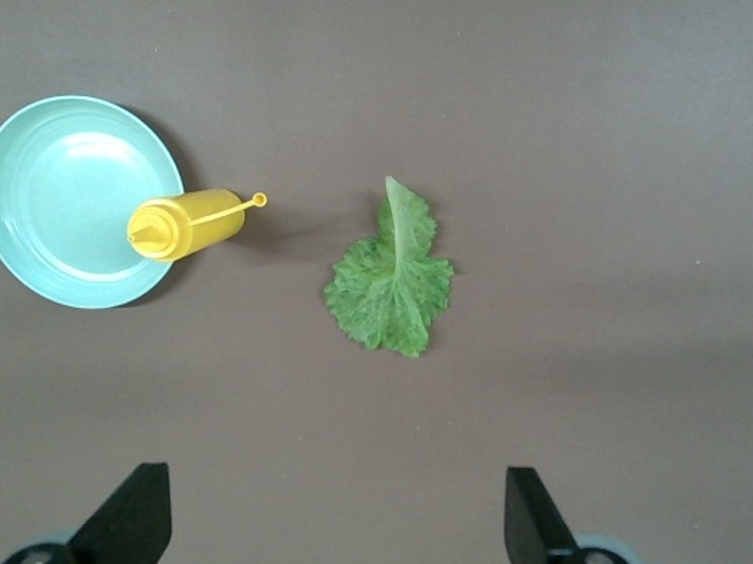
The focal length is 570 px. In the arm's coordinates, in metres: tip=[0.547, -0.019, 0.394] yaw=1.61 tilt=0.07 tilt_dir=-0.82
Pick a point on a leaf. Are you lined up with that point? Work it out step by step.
Leaf: at (388, 290)
Where the gripper would land: (388, 268)
Offset right in the image ≈ 0.000 m
Offset up in the image ≈ -0.022 m
Image right, in the arm's axes = (cos(yaw), sin(yaw)) = (cos(1.61), sin(1.61)) = (-0.039, 0.999)
Image up, in the arm's axes = (-sin(yaw), cos(yaw)) = (-0.999, -0.039)
Move = offset right * image right + offset up * image up = 0.000 * (-0.039, 0.999) + (-0.022) * (-0.999, -0.039) = (0.022, 0.001) m
New position = tip + move = (0.547, -0.019) + (0.022, 0.001) = (0.569, -0.018) m
Length of the move = sqrt(0.022^2 + 0.001^2) = 0.022 m
Lined up (within 0.02 m)? 0.022 >= 0.02, so no
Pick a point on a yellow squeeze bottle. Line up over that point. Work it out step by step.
Yellow squeeze bottle: at (167, 228)
Where the gripper would land: (388, 268)
Offset right in the image ≈ -0.149 m
Offset up in the image ≈ 0.052 m
Image right, in the arm's axes = (cos(yaw), sin(yaw)) = (cos(1.61), sin(1.61)) = (-0.039, 0.999)
Image up, in the arm's axes = (-sin(yaw), cos(yaw)) = (-0.999, -0.039)
Move = offset right * image right + offset up * image up = -0.149 * (-0.039, 0.999) + 0.052 * (-0.999, -0.039) = (-0.046, -0.151) m
New position = tip + move = (0.547, -0.019) + (-0.046, -0.151) = (0.501, -0.170) m
Length of the move = sqrt((-0.046)^2 + (-0.151)^2) = 0.158 m
Already lined up (within 0.02 m)? 0.158 >= 0.02, so no
